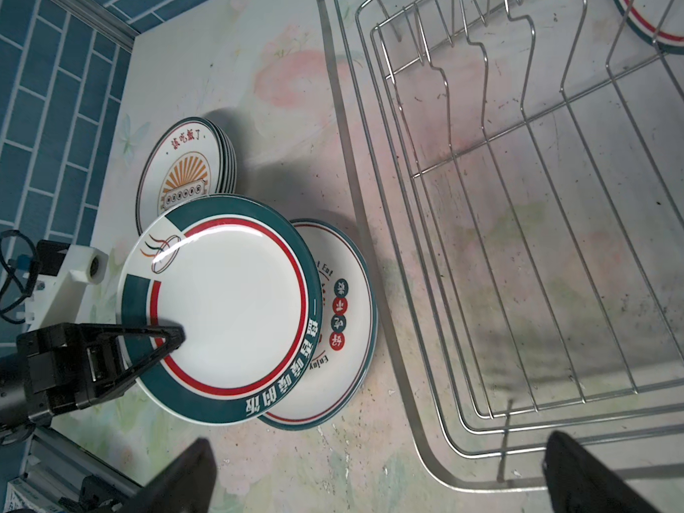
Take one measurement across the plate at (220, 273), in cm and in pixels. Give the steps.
Physical size ≈ 19.3 cm
Edges: (185, 202), (258, 414)
Size in the image = √((258 − 185)² + (414 − 202)²) = 224 px
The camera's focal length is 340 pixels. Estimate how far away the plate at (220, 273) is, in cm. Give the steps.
Depth = focal length × physical size ÷ size in the image = 340 × 19.3 ÷ 224 = 29.3 cm
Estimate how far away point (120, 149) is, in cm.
62.9
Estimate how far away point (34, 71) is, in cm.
58.9
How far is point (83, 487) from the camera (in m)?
0.494
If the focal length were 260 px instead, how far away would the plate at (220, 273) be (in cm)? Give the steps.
Depth = focal length × physical size ÷ size in the image = 260 × 19.3 ÷ 224 = 22.4 cm
